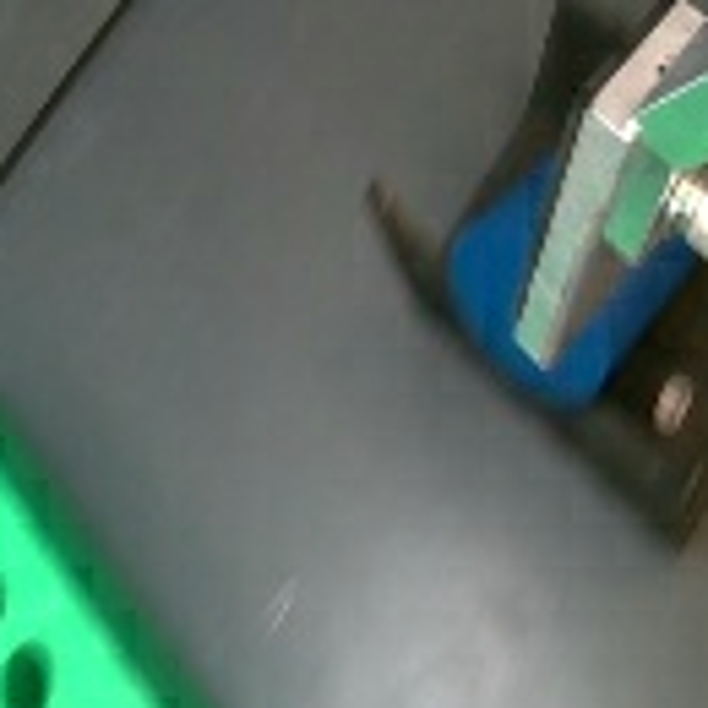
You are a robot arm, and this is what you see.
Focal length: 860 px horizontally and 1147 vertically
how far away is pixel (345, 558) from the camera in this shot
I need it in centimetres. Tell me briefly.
From the lens, pixel (345, 558) is about 33.2 centimetres away.
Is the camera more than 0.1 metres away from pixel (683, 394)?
Yes.
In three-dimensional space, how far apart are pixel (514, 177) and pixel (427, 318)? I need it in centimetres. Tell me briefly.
distance from pixel (514, 177) to pixel (427, 318) is roughly 5.5 centimetres
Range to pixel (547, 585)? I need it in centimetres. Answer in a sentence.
From where the picture was taken, pixel (547, 585) is about 31.0 centimetres away.
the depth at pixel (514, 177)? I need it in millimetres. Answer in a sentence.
In this image, the depth of pixel (514, 177) is roughly 345 millimetres.
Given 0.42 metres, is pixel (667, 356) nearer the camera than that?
Yes.
